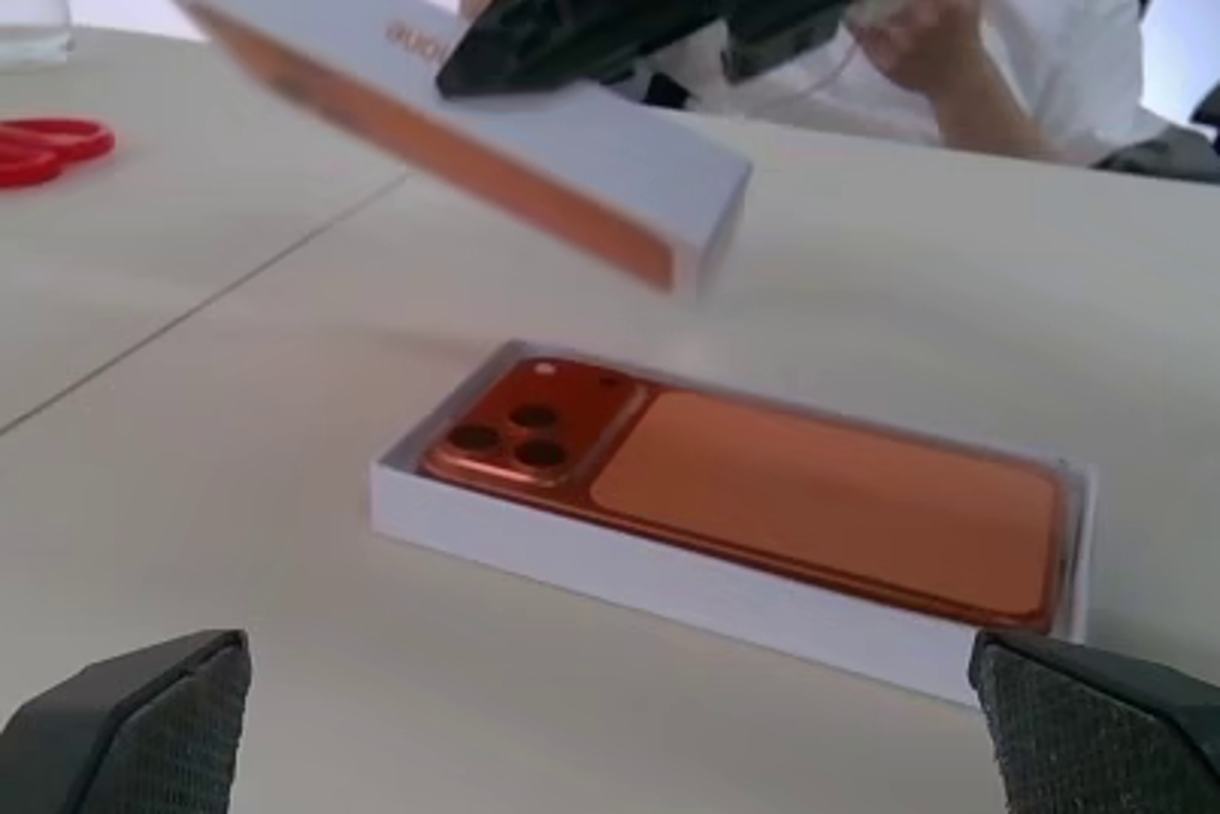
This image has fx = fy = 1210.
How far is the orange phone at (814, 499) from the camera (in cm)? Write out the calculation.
Real span: about 15.8 cm
Edges: (457, 416), (1064, 558)
Span in the image = sqrt((1064 - 457)^2 + (558 - 416)^2) = 623 px
Distance = focal length * real span / span in the image = 1210 * 15.8 / 623 = 30.7 cm
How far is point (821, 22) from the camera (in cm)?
30.9
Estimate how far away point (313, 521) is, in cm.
33.0
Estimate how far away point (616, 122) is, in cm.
33.0
